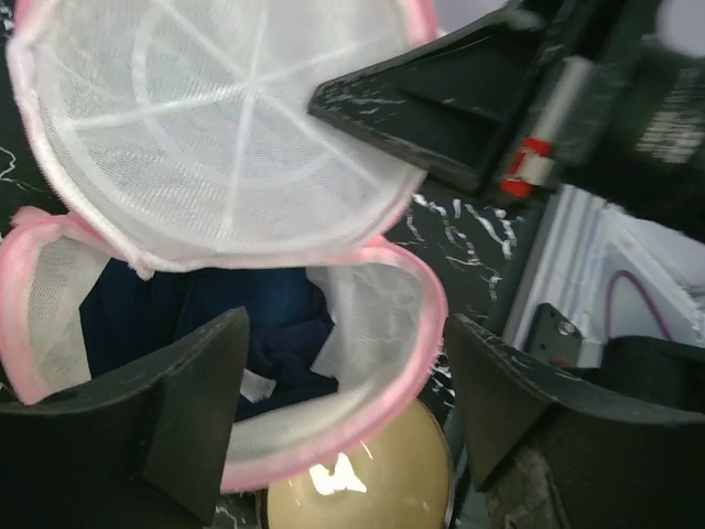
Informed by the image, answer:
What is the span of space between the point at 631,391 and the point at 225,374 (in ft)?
1.006

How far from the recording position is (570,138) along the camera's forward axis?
13.8 cm

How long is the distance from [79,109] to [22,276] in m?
0.066

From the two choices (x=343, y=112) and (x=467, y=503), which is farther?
(x=467, y=503)

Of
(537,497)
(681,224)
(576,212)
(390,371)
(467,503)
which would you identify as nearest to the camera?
(537,497)

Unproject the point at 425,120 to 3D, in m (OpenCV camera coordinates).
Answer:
(0.028, -0.058, 0.168)

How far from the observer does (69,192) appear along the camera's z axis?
15.3 cm

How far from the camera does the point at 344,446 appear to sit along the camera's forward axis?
205 millimetres

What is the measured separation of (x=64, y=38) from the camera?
0.498 ft

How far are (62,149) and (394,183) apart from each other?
12.6 centimetres

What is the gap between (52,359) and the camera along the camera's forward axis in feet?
0.581

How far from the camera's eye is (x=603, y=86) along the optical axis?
134mm

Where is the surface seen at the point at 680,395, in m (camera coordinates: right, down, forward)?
(0.225, 0.087, 0.293)

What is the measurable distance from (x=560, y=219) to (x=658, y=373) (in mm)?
250

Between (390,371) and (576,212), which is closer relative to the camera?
(390,371)

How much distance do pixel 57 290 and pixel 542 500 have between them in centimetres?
18.7

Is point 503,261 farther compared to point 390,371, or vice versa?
point 503,261

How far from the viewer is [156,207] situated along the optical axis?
0.544ft

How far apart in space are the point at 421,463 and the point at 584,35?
262 mm

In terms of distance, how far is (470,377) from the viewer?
0.121 metres

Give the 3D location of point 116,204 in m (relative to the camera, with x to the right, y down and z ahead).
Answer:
(-0.089, -0.024, 0.160)

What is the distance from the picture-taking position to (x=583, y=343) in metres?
0.469

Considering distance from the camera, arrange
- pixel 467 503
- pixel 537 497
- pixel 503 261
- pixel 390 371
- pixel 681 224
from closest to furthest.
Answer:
pixel 537 497 → pixel 681 224 → pixel 390 371 → pixel 467 503 → pixel 503 261
